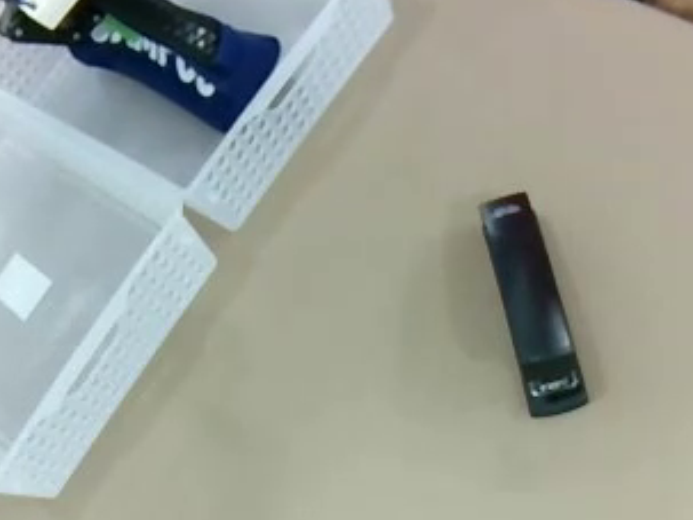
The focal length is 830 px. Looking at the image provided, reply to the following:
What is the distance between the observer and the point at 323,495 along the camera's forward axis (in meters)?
0.45

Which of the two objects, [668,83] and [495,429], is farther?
[668,83]

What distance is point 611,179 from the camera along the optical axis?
0.48m

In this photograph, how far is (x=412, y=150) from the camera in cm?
52.9

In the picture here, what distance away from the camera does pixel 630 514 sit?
39.9 cm

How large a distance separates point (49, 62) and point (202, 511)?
1.345ft

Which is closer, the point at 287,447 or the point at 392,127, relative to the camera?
the point at 287,447

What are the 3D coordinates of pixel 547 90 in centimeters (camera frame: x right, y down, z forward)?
(12.8, -11.0, 51.7)

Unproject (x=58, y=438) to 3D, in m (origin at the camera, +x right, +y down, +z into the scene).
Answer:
(-0.175, 0.106, 0.477)

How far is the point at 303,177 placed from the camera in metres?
0.55

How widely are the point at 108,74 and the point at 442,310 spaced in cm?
35.0

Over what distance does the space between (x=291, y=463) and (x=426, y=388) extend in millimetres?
89

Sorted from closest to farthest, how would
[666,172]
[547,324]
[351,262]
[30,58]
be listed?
[547,324], [666,172], [351,262], [30,58]

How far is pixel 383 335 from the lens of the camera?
0.48 metres

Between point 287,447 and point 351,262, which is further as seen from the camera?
point 351,262

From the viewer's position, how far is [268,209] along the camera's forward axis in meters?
0.55

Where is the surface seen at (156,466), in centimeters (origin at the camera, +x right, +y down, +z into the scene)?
(-11.7, 12.6, 49.4)

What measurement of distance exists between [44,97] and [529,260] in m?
0.44

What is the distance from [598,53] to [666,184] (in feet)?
0.34

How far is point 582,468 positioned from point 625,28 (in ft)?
0.94

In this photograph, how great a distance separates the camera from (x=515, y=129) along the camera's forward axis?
1.680 ft

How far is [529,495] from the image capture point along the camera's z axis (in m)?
0.42

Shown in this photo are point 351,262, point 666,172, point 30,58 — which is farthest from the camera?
point 30,58
